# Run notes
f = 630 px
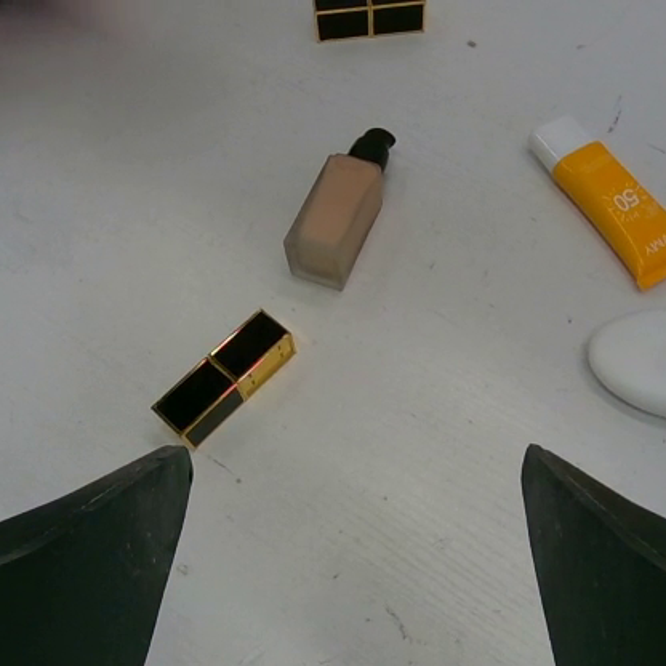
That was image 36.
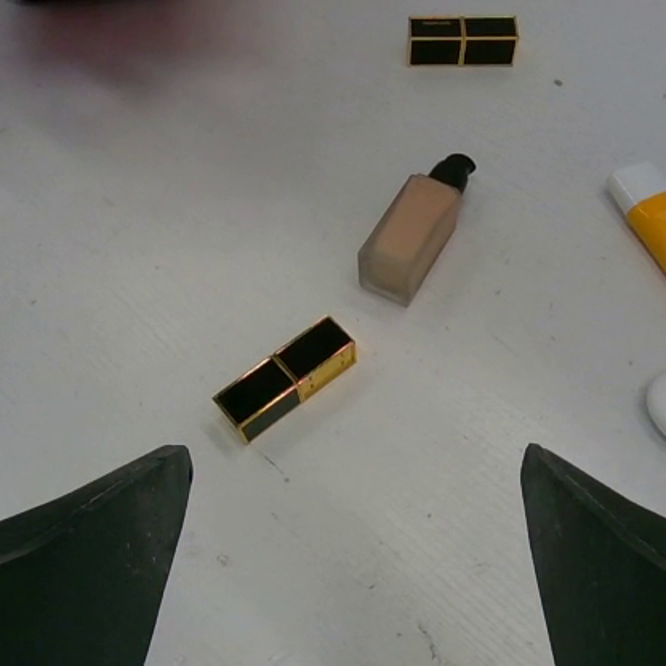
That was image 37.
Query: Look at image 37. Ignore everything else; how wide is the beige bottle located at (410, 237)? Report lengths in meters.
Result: around 0.038 metres
